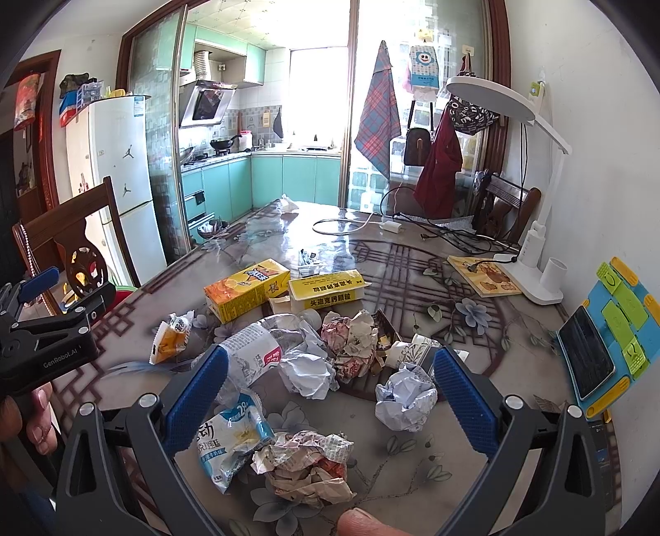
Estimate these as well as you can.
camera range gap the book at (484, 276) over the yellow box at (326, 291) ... 13.4 centimetres
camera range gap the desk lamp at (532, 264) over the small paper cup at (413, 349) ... 23.4 centimetres
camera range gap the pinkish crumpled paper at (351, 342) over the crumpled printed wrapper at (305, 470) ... 11.2 centimetres
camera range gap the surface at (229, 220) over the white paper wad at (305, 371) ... 240.3 centimetres
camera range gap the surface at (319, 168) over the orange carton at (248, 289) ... 223.7 centimetres
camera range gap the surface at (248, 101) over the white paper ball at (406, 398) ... 255.6 centimetres
